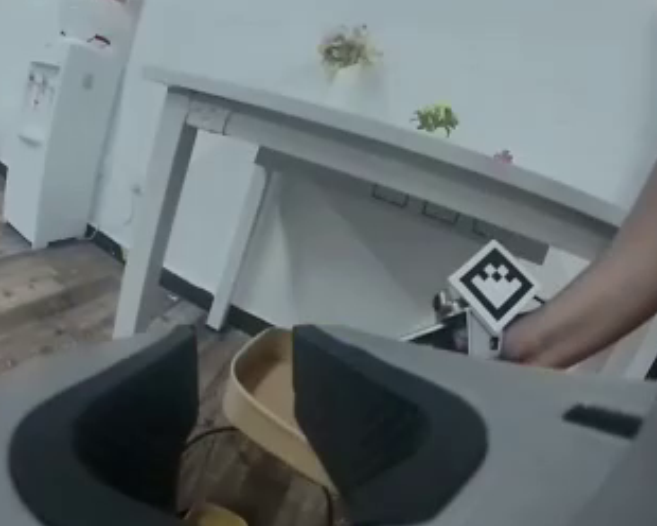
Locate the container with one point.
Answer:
(253, 384)

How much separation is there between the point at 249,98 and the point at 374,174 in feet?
0.626

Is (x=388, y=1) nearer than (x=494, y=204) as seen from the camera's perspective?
No

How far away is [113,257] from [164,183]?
1.009 m

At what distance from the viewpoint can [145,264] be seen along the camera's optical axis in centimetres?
49.1

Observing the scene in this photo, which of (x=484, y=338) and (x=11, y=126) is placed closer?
(x=484, y=338)

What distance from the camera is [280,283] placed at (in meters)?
1.091

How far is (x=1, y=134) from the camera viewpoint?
3.849ft

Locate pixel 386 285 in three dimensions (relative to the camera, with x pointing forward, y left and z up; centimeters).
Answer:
(103.3, -18.0, -7.0)

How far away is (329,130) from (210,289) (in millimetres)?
929

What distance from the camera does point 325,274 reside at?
1.056m

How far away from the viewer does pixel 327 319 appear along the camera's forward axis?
43.28 inches

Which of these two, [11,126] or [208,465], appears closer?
[208,465]

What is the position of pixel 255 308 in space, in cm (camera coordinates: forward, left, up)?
(113.2, 25.2, -16.7)

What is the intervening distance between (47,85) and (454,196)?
131.4cm

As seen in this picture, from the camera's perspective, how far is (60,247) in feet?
3.467

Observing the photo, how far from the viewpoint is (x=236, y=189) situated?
102.8cm

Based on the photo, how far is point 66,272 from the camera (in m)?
0.959
